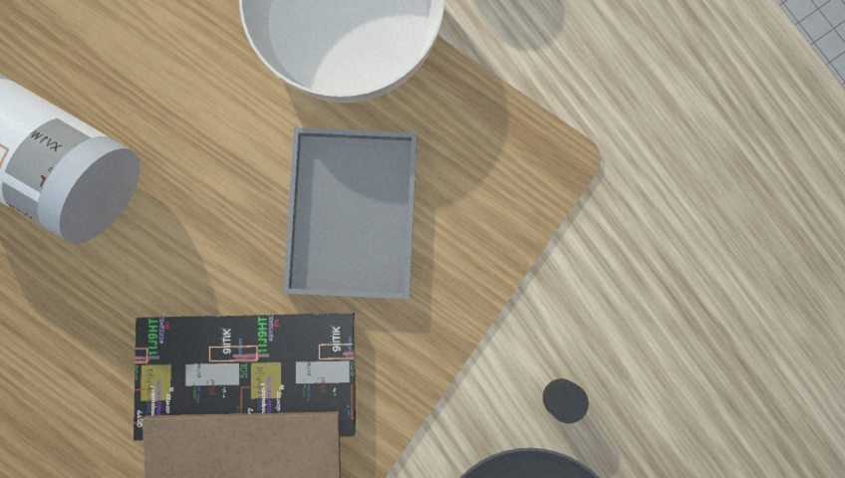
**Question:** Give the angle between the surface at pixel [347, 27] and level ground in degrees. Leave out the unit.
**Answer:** 0

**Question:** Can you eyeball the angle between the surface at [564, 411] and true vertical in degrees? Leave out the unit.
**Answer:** 90

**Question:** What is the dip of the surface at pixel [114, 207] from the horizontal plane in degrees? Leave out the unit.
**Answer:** 90

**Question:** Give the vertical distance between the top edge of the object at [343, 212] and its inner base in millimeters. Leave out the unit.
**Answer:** 9

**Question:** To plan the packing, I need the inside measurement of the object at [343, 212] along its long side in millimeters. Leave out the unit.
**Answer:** 102

